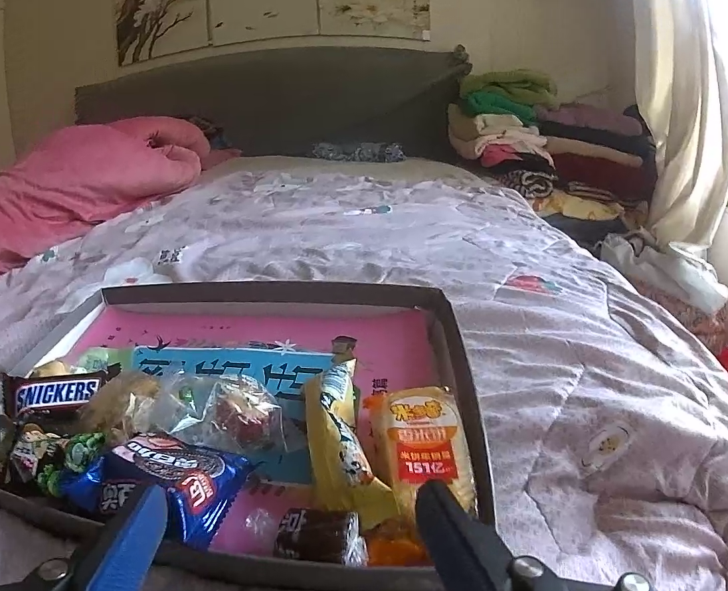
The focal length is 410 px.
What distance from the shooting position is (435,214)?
74.8cm

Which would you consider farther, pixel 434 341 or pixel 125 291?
pixel 125 291

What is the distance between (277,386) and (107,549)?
0.616ft

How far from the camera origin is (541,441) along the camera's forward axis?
0.205 m

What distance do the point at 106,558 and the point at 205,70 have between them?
2.360 m

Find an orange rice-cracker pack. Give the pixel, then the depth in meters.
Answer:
[422,444], 0.174 meters

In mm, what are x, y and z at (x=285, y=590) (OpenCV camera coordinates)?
(-27, 111, 123)

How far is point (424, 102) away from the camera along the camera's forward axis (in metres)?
1.902

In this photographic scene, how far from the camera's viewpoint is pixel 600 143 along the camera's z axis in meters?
1.500

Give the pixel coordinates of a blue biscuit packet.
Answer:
[166, 477]

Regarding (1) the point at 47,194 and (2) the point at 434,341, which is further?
(1) the point at 47,194

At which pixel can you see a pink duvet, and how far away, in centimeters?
[33, 212], 57.4 centimeters

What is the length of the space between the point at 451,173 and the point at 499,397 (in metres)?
1.335

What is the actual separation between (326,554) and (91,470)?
10.2cm

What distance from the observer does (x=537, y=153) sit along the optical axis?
1.506m

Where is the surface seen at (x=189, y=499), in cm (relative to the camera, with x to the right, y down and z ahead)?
(-6.3, 7.4, 12.6)

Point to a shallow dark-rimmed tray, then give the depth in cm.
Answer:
(458, 338), 25.2 cm

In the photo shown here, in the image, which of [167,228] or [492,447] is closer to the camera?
[492,447]

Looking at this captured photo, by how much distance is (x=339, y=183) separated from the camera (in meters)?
0.914

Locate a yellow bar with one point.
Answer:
(339, 451)

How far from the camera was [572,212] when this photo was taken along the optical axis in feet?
4.882

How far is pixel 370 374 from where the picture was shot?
0.259 m
